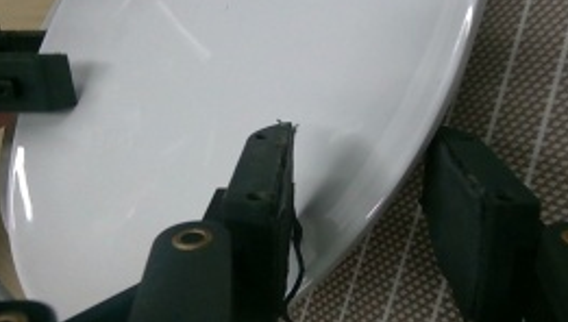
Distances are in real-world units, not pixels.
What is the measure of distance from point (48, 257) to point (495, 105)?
6.21 inches

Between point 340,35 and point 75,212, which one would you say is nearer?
point 340,35

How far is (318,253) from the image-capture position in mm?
90

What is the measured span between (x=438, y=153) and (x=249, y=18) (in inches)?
4.04

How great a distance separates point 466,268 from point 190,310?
4.4cm

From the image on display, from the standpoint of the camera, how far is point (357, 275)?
13.6 centimetres

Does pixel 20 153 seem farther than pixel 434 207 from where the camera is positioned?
Yes

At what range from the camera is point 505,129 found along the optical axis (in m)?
0.120

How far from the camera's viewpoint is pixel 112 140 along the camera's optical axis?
0.613ft

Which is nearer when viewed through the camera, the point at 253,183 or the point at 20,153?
the point at 253,183

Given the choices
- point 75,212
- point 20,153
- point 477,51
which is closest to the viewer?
point 477,51

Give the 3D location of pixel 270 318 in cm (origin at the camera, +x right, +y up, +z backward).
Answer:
(-0.2, -2.5, -7.7)

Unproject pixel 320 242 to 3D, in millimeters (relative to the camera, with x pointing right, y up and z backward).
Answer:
(7, -15, -91)

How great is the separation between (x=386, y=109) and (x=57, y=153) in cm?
15.0

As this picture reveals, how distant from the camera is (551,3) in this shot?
120 mm

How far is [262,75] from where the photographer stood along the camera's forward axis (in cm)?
15.2

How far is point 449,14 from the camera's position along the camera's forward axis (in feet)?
0.295

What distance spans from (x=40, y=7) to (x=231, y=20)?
0.933 ft

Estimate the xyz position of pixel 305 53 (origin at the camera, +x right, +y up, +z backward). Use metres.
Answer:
(0.007, 0.032, -0.137)

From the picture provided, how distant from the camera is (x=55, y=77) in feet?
0.641

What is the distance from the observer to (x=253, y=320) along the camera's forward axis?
0.254ft

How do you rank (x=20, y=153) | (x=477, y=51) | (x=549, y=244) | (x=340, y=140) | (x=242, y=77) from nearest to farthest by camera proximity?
(x=549, y=244) → (x=340, y=140) → (x=477, y=51) → (x=242, y=77) → (x=20, y=153)

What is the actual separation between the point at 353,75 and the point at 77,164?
0.413ft
